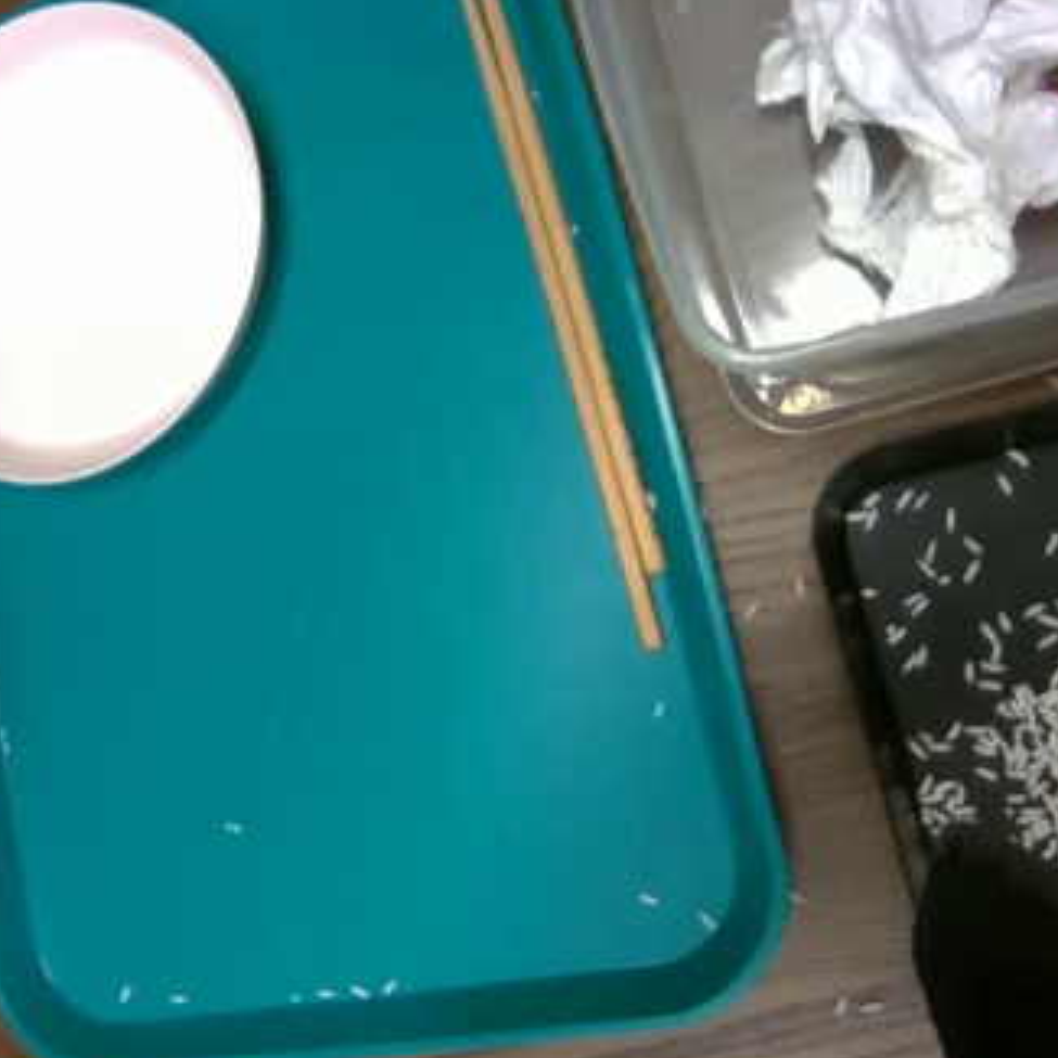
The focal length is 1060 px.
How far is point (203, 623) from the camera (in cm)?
39.6
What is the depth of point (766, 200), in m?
0.330
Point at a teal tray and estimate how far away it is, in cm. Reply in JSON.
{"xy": [291, 642], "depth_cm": 38.3}
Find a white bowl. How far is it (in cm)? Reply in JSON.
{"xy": [66, 232], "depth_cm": 42.3}
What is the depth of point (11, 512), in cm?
43.0
